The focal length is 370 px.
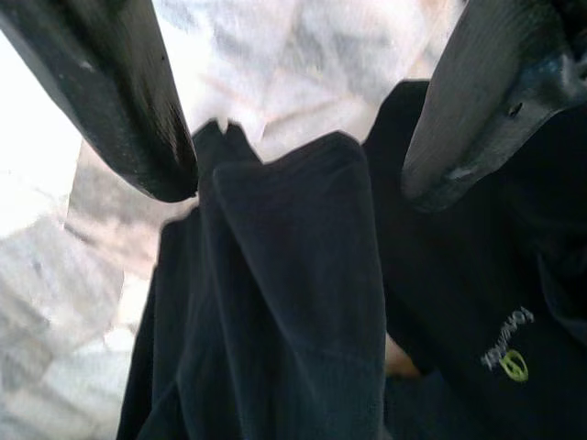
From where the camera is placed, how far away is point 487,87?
0.203 ft

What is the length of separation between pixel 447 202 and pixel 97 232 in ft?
2.966

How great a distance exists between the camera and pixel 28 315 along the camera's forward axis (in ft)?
2.861

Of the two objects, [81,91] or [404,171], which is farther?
[404,171]

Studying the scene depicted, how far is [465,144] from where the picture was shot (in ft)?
0.231

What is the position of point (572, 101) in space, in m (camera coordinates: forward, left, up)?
(0.057, -0.043, 0.018)

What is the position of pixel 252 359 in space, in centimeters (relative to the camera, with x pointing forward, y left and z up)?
(12.0, 1.4, -4.7)

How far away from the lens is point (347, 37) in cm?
95.8

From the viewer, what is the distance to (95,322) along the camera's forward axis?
0.909m

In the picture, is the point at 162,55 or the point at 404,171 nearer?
the point at 162,55

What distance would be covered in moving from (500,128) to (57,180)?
1076 mm

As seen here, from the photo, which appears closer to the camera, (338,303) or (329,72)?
(338,303)

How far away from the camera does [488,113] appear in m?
0.063

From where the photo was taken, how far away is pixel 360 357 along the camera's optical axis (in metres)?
0.106

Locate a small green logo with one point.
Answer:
(509, 358)

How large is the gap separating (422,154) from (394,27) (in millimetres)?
995

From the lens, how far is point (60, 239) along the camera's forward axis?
2.832ft
